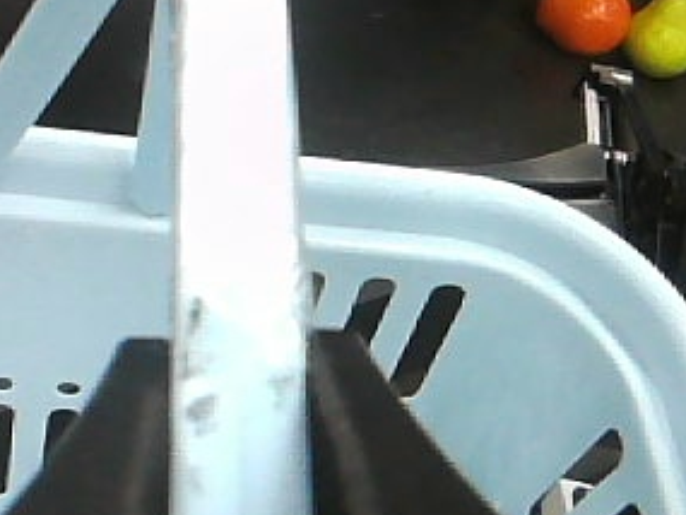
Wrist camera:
Order point x=256, y=499 and point x=552, y=78 by distance to the camera: which is closest?
Options: point x=256, y=499 | point x=552, y=78
point x=256, y=499

Order point x=624, y=463 and point x=463, y=492 by distance to the camera: which is closest?
Options: point x=463, y=492 | point x=624, y=463
point x=463, y=492

Order point x=564, y=70 and point x=97, y=268 by distance to the camera: which is closest?
Options: point x=97, y=268 | point x=564, y=70
point x=97, y=268

